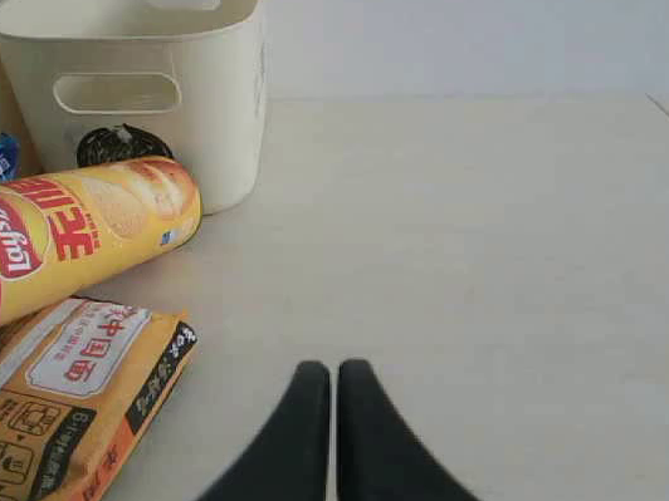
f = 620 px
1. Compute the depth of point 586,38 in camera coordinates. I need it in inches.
approximately 25 in
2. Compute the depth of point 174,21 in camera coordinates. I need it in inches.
approximately 24 in
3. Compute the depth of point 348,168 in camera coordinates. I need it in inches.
approximately 21 in
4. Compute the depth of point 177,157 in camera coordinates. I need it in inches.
approximately 17 in
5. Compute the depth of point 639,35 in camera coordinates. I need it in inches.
approximately 25 in
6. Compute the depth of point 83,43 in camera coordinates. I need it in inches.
approximately 15 in
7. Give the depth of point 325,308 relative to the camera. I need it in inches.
approximately 16 in
